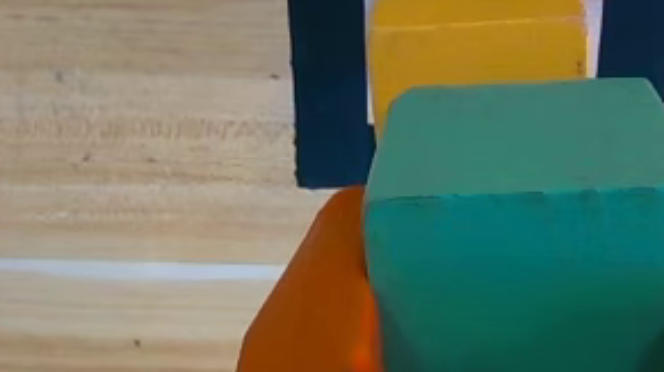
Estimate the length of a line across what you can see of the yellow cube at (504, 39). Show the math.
Actual size ≈ 3.8 cm
Edges: (368, 52), (586, 32)
Size in the image = √((586 - 368)² + (52 - 32)²) = 219 px
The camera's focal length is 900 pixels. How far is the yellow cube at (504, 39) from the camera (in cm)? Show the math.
Distance = focal length × actual size / size in the image = 900 × 3.8 / 219 = 15.6 cm
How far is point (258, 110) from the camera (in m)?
0.246
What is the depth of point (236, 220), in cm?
26.2
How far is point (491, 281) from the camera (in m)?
0.112
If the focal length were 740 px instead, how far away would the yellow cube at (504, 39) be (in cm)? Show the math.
Distance = focal length × actual size / size in the image = 740 × 3.8 / 219 = 12.8 cm
